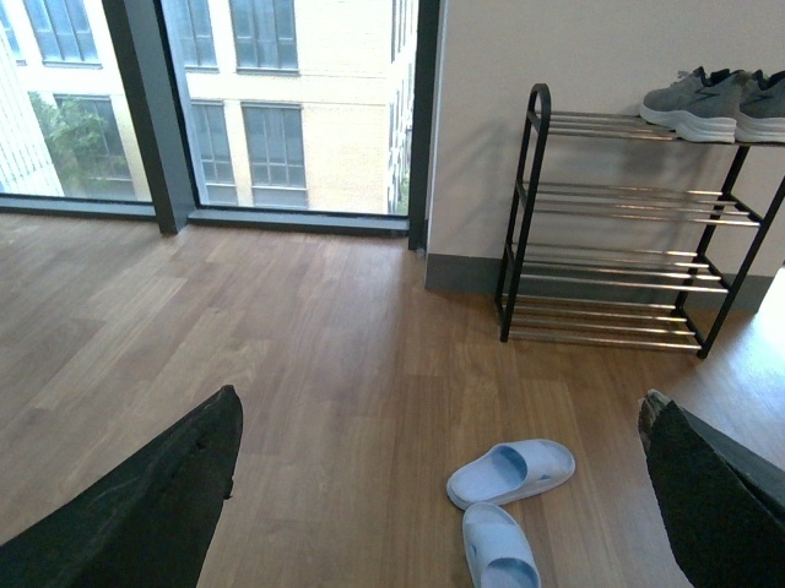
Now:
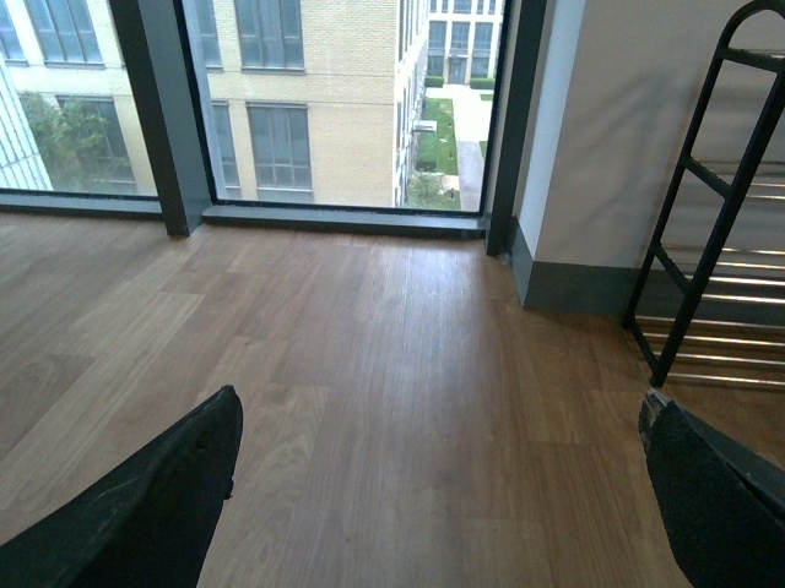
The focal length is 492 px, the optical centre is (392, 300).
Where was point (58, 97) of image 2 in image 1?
[55, 96]
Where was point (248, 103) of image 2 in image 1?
[243, 103]
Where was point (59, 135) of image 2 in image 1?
[57, 134]
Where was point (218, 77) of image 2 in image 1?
[214, 78]
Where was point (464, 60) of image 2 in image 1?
hidden
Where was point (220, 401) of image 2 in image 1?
on the gripper
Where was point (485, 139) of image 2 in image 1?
hidden
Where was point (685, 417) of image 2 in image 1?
on the gripper
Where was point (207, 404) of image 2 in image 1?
on the gripper
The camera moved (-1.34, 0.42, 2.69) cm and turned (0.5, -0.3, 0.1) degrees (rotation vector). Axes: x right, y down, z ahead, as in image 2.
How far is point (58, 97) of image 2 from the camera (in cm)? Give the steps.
Match in image 1: (55, 96)
Lens distortion: small
Corrected for the turn = (55, 96) rotated by (-0.5, 0.3, -0.1) degrees = (60, 102)
Parallax in y = 102 - 97 = 5 px, too small to triangulate
Depth by eye: about 140.5 cm
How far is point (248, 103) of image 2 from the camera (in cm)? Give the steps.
Match in image 1: (243, 103)
Lens distortion: small
Corrected for the turn = (243, 103) rotated by (-0.5, 0.3, -0.1) degrees = (246, 109)
Parallax in y = 109 - 103 = 6 px, too small to triangulate
Depth by eye: about 135.2 cm
